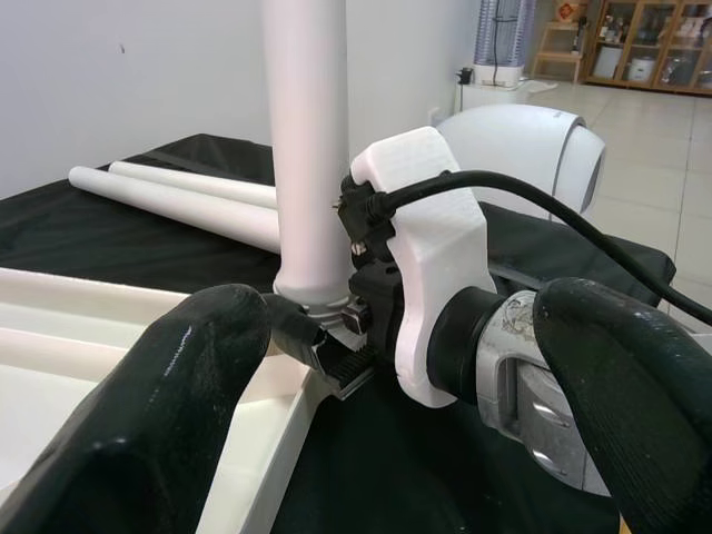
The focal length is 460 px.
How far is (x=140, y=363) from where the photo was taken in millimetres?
64

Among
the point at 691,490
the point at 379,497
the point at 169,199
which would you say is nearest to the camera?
the point at 691,490

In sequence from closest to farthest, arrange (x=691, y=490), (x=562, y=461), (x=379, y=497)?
1. (x=691, y=490)
2. (x=562, y=461)
3. (x=379, y=497)

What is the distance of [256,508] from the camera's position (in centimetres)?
18.2

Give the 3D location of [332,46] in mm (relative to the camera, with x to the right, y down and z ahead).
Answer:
(-12, -99, 203)

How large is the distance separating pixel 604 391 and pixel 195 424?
6.5 cm

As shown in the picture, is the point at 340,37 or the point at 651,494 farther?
the point at 340,37

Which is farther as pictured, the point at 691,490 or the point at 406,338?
the point at 406,338

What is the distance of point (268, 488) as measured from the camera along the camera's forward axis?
191 millimetres

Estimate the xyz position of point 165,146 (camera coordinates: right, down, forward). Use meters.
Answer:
(-0.273, -0.169, 0.632)

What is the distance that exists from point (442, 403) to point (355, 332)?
0.051m

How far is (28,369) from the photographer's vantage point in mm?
265

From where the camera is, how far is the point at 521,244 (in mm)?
370

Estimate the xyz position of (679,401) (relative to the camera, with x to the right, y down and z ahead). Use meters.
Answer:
(0.043, 0.018, 0.061)

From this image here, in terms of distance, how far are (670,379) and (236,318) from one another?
0.225ft

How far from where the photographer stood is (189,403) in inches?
2.53

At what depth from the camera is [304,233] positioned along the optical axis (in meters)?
0.221

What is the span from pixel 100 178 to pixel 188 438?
0.496 meters

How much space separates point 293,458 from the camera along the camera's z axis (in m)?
0.212

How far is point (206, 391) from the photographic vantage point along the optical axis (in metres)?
0.069

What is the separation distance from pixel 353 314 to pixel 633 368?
147 millimetres

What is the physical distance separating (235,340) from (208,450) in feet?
0.062

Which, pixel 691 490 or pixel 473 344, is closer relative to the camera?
pixel 691 490
